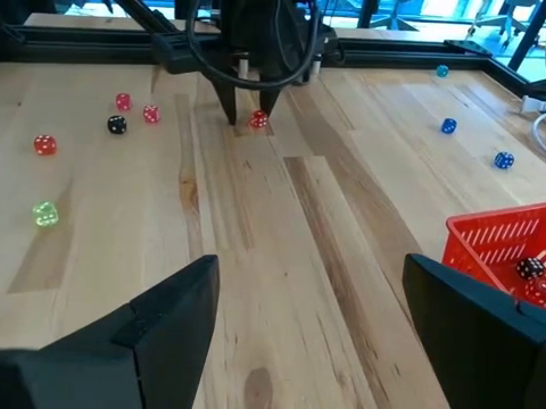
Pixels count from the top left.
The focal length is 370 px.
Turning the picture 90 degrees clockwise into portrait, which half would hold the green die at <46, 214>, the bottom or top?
top
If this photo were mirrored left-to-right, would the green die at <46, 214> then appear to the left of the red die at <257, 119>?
no
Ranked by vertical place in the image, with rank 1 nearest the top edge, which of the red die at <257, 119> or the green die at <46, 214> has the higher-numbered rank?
the green die
